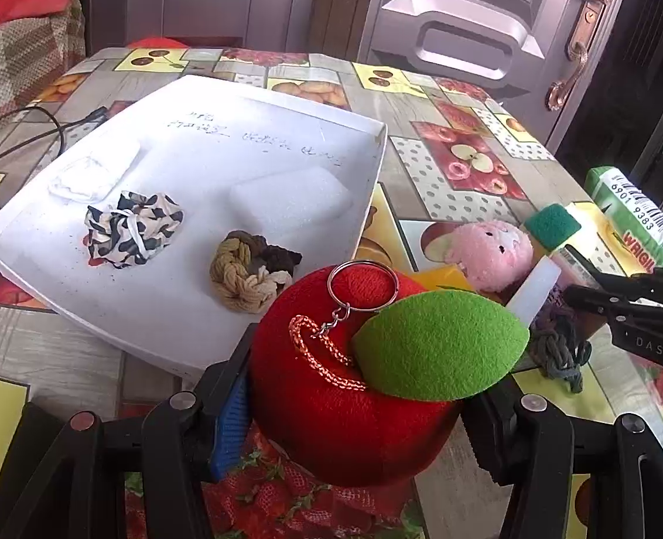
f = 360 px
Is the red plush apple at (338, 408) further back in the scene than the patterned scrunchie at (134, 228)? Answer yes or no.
no
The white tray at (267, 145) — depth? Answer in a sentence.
The camera sees the white tray at (267, 145) at a depth of 354 mm.
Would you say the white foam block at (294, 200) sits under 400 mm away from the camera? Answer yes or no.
yes
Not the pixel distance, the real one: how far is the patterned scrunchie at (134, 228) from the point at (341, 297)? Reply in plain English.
Straight-line distance, the patterned scrunchie at (134, 228) to the point at (341, 297): 167 mm.
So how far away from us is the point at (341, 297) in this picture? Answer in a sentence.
Measured from the camera, the point at (341, 297) is 96 mm away.
